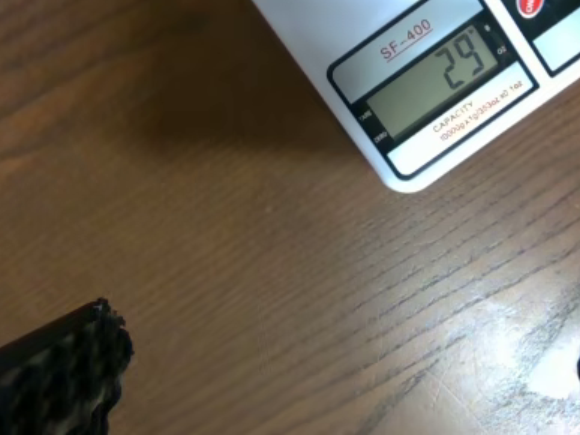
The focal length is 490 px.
In this picture, the scale seen at [474, 60] is left of the gripper or right?
Answer: right
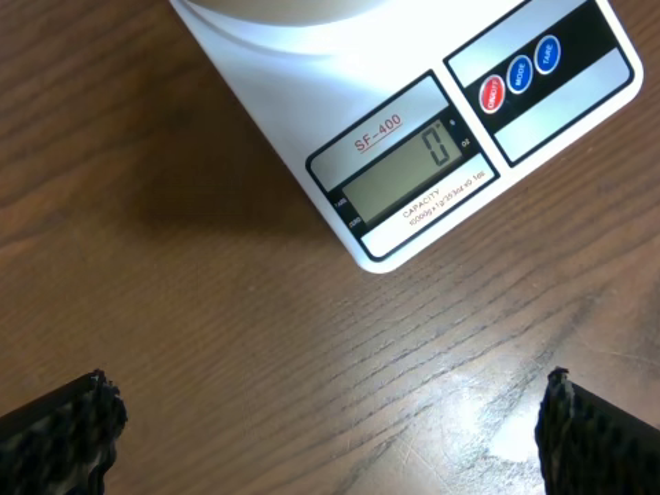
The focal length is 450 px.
In this picture, the scale seen at [550, 117] is left of the gripper or right?
Answer: right
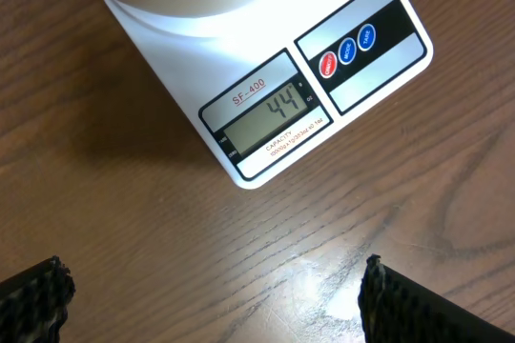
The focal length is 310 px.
In this picture, the scale seen at [273, 110] is left of the gripper or right?
Answer: right
